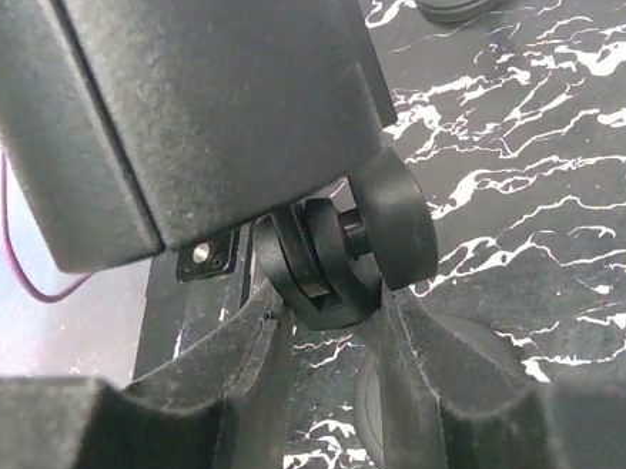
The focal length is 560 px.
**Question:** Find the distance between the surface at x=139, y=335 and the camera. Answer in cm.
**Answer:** Estimated at 55.7cm.

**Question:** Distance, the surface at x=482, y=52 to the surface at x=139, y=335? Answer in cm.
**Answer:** It comes to 41.2cm.

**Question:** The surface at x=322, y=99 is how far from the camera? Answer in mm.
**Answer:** Its depth is about 85mm.

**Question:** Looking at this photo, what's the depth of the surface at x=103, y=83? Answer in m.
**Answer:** The surface at x=103, y=83 sits about 0.079m away.

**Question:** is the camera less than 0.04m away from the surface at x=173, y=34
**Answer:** nope

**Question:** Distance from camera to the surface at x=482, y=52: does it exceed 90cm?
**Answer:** nope

